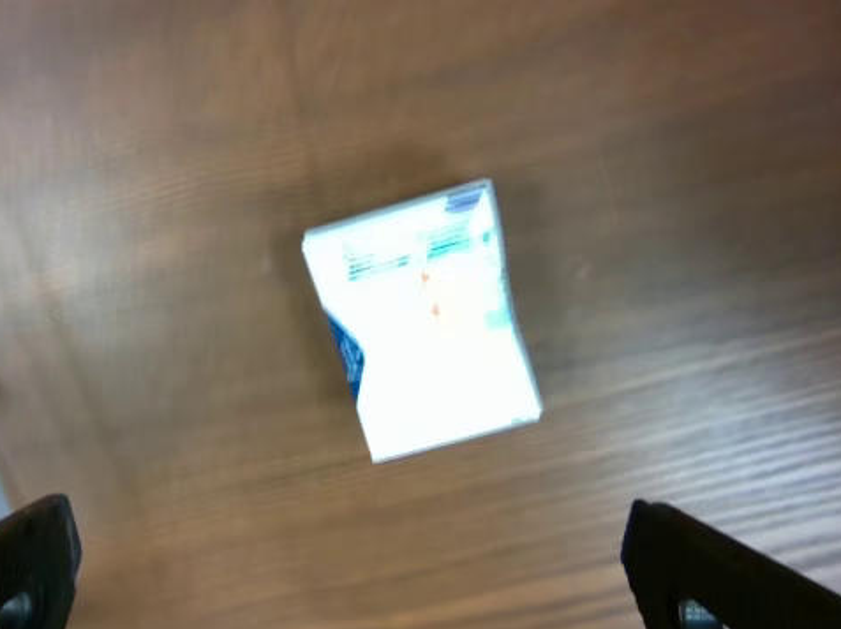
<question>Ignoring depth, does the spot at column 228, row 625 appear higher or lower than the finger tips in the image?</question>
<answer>lower</answer>
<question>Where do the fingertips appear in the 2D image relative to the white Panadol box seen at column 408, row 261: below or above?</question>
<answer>below</answer>
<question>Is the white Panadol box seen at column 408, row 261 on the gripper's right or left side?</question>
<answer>right</answer>
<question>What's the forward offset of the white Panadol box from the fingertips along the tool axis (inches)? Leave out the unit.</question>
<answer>6.1</answer>
